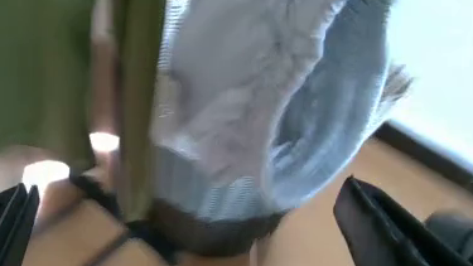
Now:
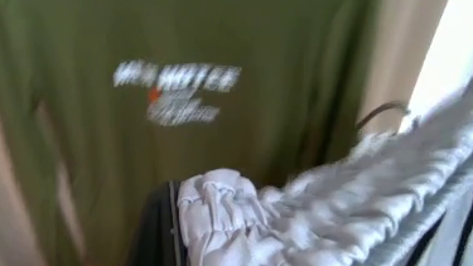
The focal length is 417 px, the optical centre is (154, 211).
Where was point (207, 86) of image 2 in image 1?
out of view
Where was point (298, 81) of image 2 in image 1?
out of view
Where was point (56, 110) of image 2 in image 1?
out of view
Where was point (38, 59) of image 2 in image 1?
out of view
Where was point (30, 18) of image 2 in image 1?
out of view
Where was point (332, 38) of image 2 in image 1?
out of view
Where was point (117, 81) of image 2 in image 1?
out of view
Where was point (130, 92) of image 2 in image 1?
out of view
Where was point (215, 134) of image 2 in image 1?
out of view
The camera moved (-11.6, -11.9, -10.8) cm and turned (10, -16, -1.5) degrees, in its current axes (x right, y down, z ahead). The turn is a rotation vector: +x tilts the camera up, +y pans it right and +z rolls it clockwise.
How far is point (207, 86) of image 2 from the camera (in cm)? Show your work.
In image 1: out of view, so can't triangulate
Estimated depth ≈ 49.1 cm
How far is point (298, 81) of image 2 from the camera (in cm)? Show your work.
In image 1: out of view, so can't triangulate
Estimated depth ≈ 45.6 cm
